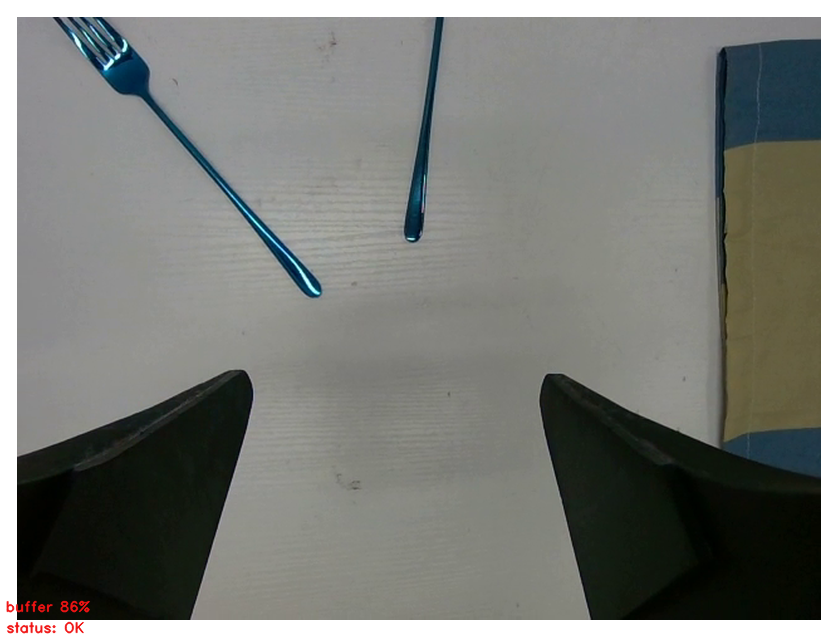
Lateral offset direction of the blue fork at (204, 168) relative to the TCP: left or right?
Left
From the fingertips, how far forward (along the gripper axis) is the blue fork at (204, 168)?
Approximately 17.4 cm
